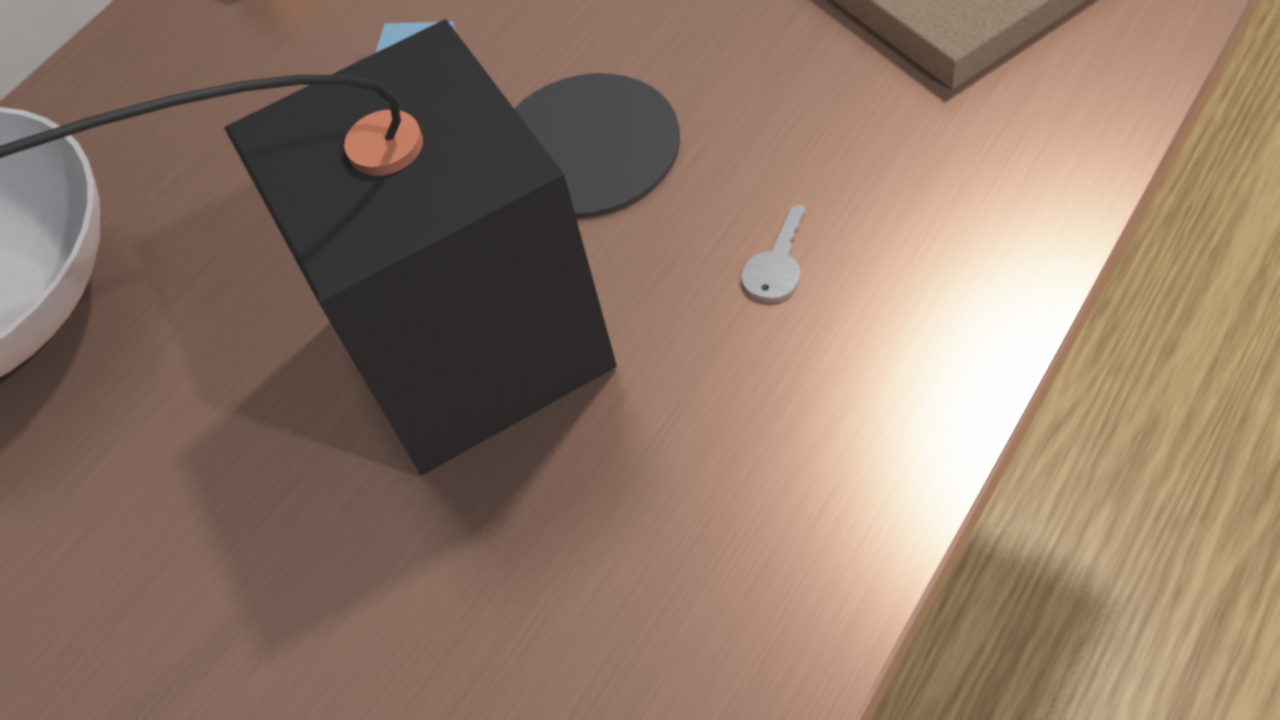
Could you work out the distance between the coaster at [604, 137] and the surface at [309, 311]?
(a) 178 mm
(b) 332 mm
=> a
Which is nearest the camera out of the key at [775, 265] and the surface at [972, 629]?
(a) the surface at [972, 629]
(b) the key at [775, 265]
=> b
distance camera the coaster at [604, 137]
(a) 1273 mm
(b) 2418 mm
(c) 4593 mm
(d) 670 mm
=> d
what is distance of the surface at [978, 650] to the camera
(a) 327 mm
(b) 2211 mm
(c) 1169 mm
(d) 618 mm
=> c
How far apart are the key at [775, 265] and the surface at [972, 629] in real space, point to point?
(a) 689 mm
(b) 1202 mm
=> a
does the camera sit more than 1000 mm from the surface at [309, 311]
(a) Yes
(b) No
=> b
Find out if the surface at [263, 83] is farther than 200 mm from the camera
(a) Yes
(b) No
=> a
